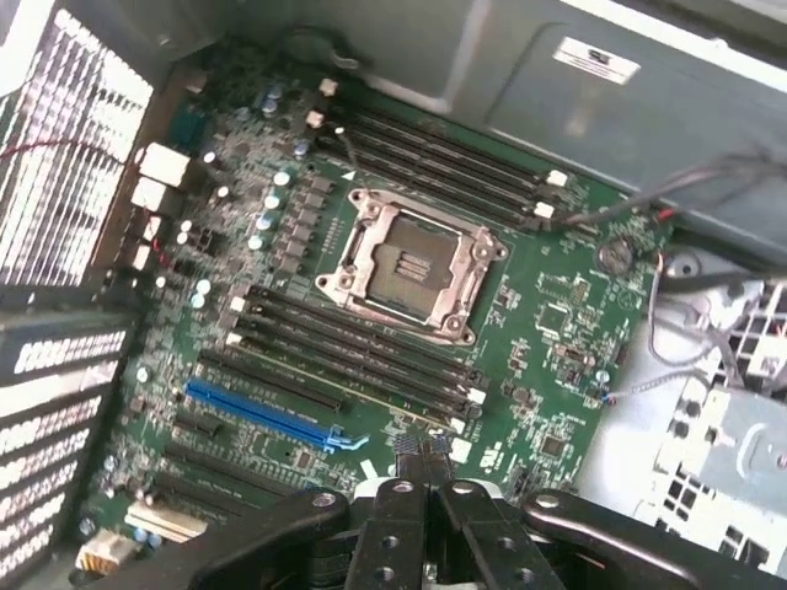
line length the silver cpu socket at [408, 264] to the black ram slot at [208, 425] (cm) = 15
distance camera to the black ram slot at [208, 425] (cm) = 29
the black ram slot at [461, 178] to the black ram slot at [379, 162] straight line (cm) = 5
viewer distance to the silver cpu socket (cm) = 29
